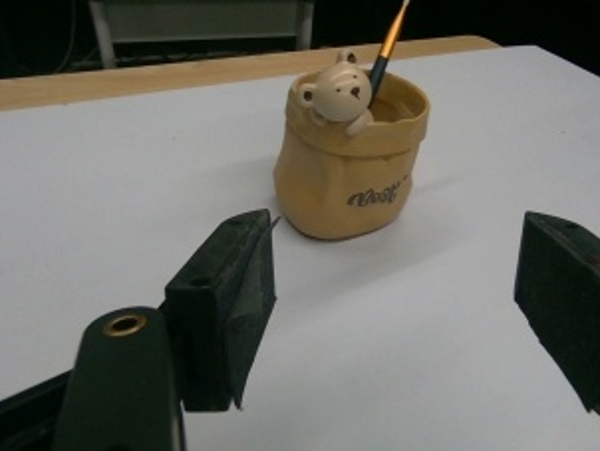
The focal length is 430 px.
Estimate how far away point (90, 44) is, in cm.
156.0
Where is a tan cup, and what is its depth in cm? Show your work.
Location: (342, 175)
Opposite edges: (283, 143), (412, 166)
Apparent size = sqrt((412 - 283)^2 + (166 - 143)^2) = 131 px
Actual size: about 7.3 cm
Distance from the camera = focal length * actual size / apparent size = 430 * 7.3 / 131 = 24.0 cm
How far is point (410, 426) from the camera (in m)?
0.179
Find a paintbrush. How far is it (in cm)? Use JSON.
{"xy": [378, 70], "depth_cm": 25.2}
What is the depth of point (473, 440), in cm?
17.9
